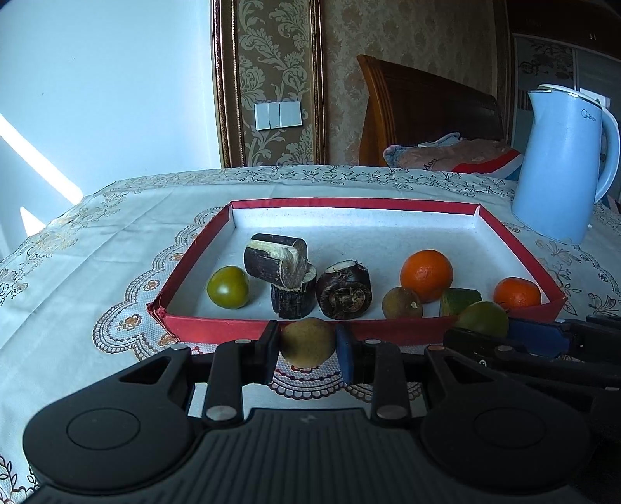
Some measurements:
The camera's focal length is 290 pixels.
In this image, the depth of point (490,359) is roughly 10.0 cm.
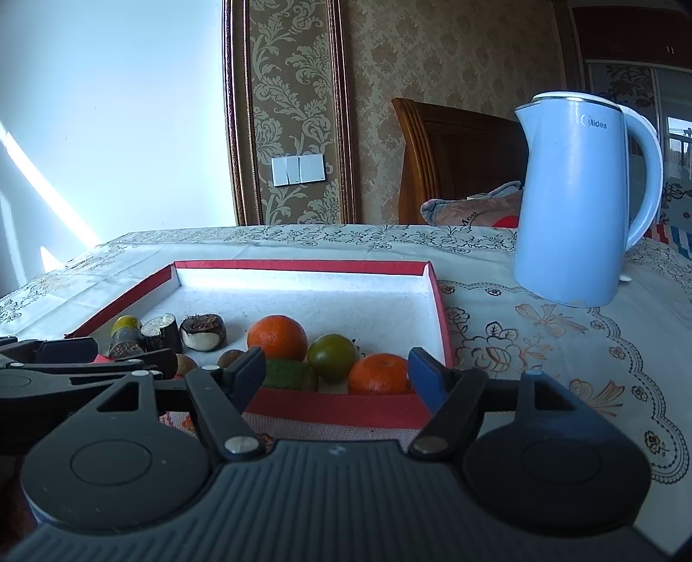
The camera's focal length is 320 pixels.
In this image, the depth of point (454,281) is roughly 36.2 cm.
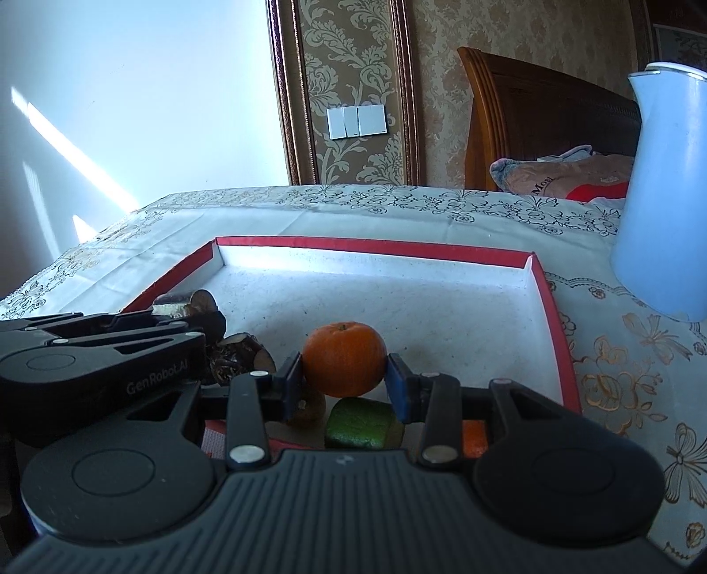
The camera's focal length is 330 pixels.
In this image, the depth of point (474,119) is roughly 97.7 cm.
